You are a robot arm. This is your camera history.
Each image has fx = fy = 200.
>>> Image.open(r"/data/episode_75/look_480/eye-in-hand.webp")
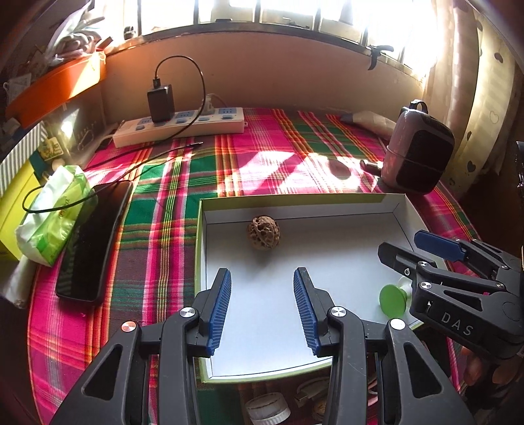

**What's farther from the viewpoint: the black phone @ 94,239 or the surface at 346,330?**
black phone @ 94,239

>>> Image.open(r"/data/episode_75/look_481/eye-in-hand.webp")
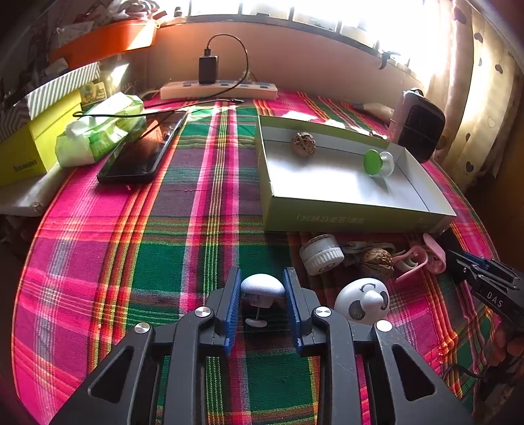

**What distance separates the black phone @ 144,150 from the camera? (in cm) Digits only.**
18.9

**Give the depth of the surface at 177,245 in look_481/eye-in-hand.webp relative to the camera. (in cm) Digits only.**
13.6

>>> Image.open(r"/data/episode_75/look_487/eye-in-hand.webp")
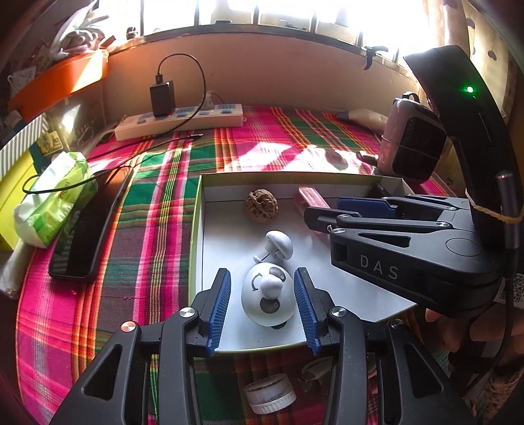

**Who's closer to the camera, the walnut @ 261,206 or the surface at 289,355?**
surface at 289,355

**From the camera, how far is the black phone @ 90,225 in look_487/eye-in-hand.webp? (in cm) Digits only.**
15.5

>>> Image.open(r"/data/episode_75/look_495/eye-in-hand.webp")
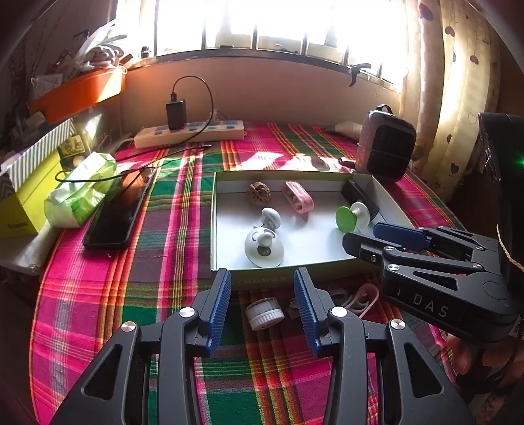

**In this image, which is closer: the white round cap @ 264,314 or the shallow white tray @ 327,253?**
white round cap

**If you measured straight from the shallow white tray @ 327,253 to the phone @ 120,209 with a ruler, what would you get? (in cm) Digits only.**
26.5

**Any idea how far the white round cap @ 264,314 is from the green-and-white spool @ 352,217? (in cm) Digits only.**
14.9

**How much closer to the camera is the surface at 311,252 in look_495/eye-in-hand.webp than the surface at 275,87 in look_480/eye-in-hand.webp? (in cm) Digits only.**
18.9

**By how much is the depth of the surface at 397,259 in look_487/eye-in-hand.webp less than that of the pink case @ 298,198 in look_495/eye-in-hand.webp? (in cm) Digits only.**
17.7

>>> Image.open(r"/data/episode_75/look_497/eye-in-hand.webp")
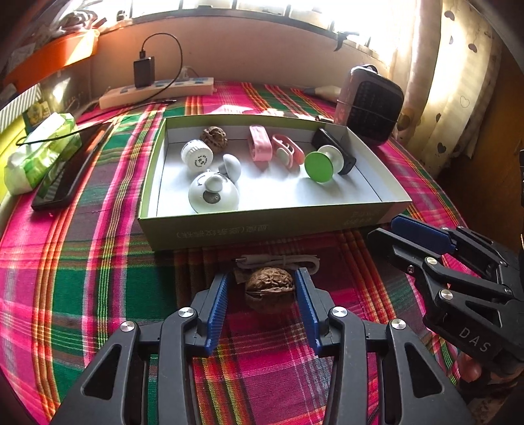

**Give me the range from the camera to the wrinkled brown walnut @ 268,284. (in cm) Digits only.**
10.9

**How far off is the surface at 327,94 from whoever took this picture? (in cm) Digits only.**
42.9

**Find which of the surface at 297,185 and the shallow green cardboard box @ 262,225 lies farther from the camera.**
surface at 297,185

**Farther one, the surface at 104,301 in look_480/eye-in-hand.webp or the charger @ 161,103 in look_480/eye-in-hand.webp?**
charger @ 161,103 in look_480/eye-in-hand.webp

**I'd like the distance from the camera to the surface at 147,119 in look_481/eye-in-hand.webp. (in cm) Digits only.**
24.0

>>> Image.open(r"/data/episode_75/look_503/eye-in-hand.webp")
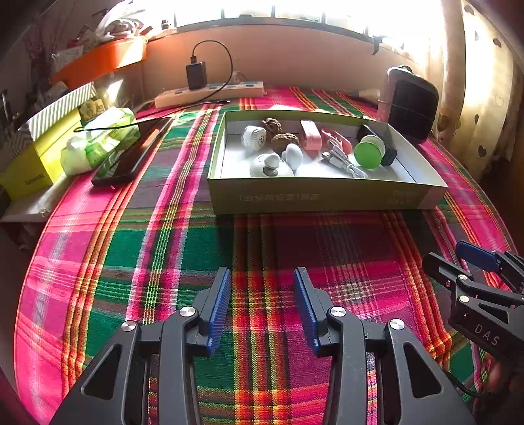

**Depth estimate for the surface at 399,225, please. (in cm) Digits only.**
15.6

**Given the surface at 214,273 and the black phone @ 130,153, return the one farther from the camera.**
black phone @ 130,153

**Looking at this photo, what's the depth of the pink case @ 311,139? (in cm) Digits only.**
20.7

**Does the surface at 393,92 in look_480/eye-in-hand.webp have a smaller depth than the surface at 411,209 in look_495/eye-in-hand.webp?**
no

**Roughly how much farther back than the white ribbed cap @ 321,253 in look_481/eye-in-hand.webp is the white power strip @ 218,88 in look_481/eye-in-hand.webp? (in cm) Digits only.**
21.8

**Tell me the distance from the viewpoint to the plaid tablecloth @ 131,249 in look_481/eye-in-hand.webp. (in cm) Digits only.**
12.7

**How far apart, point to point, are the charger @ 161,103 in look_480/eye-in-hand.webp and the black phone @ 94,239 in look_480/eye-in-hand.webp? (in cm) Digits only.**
24.9

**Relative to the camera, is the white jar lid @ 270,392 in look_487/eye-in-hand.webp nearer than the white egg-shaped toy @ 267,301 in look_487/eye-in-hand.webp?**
yes

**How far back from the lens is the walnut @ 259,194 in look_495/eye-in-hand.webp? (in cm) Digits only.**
23.7

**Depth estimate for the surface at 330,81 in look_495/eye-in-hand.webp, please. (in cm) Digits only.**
46.3

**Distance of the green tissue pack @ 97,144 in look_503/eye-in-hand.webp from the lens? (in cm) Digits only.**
20.2

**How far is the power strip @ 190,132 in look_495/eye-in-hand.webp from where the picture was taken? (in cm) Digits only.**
37.8

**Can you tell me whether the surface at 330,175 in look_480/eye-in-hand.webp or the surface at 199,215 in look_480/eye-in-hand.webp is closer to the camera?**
surface at 199,215 in look_480/eye-in-hand.webp

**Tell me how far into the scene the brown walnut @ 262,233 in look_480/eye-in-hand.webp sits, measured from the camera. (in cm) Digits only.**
16.9

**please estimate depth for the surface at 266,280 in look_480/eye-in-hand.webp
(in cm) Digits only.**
16.6

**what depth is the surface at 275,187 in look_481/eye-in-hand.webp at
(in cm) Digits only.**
18.5

